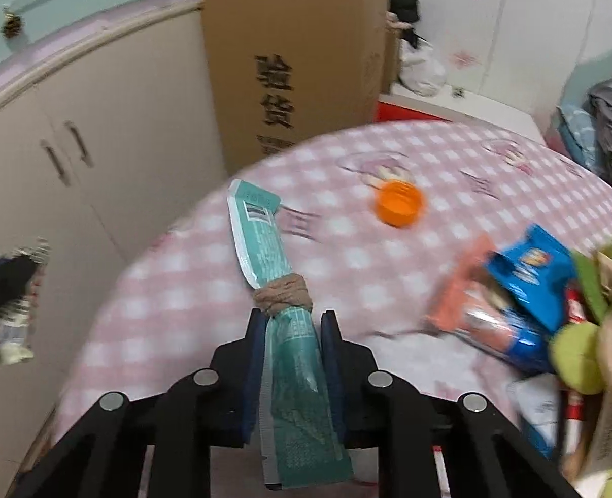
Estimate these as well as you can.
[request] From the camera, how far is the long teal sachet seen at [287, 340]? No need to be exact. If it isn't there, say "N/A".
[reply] 11cm
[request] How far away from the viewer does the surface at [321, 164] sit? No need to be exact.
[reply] 21cm
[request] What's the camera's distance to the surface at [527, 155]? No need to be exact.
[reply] 24cm
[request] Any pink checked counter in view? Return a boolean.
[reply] true
